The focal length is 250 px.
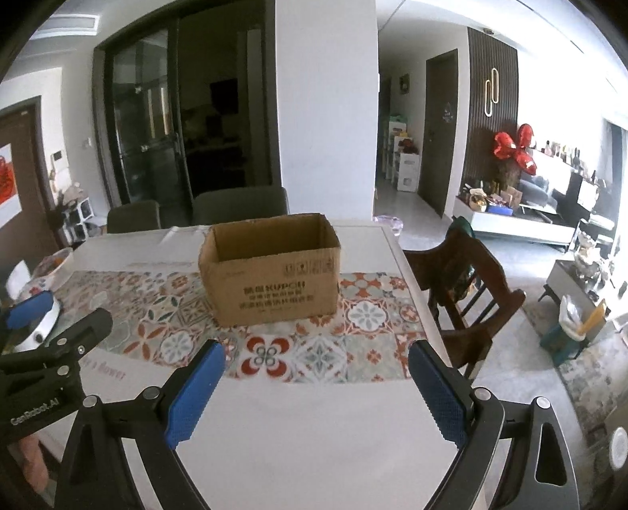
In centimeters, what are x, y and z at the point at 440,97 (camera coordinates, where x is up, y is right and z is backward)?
(199.7, 155.9, -232.8)

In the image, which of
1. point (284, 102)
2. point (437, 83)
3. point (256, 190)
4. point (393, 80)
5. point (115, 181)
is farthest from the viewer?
point (393, 80)

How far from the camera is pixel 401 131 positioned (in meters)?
3.53

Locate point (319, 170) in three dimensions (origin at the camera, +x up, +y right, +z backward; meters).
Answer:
(0.526, 0.030, -1.472)

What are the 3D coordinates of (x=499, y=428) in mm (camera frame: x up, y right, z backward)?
(-50, 55, -43)

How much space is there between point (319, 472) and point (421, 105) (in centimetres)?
390.3

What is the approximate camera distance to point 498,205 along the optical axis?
1.83m

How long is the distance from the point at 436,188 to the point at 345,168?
1940 mm

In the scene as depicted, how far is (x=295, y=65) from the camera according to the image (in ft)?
3.65

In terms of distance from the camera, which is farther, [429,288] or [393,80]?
[393,80]

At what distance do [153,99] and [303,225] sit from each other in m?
1.77

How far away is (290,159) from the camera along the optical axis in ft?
4.70

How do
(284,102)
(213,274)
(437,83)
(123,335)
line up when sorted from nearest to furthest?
(213,274)
(123,335)
(284,102)
(437,83)

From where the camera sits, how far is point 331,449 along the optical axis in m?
0.25

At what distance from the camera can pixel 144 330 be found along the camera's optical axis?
0.42 meters

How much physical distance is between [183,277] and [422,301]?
0.58 m

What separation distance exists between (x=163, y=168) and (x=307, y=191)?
44.75 inches

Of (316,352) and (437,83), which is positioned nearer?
(316,352)

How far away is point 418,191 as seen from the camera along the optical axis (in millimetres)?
3393

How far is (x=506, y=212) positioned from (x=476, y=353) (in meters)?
2.15

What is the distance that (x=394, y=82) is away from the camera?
3661mm

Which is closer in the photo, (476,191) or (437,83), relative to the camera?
(476,191)

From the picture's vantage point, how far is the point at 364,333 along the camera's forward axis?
421mm
